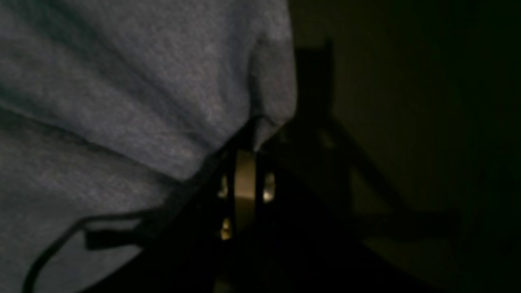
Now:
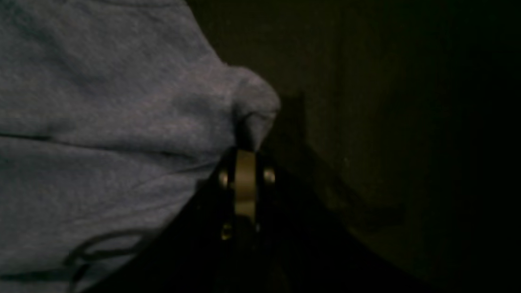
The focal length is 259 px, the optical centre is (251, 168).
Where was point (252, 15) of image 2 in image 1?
out of view
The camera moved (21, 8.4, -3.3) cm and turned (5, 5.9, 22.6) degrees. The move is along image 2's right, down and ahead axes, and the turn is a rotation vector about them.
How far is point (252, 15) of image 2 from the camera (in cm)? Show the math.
Match in image 1: out of view, so can't triangulate
Estimated depth ≈ 17.4 cm
